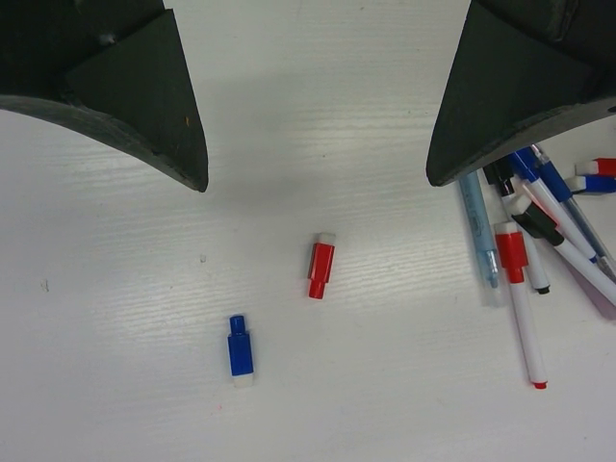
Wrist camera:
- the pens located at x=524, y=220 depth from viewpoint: 242 millimeters
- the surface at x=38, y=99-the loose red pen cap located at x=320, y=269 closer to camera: the surface at x=38, y=99
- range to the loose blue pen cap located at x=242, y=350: 222 millimeters
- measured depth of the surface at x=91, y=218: 228 millimeters
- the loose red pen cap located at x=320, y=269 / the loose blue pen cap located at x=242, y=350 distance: 66 millimeters
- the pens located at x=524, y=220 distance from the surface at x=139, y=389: 259 millimeters
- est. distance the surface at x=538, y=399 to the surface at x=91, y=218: 309 millimeters
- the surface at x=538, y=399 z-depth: 250 millimeters
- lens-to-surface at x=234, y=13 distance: 250 millimeters
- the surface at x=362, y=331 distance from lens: 240 millimeters
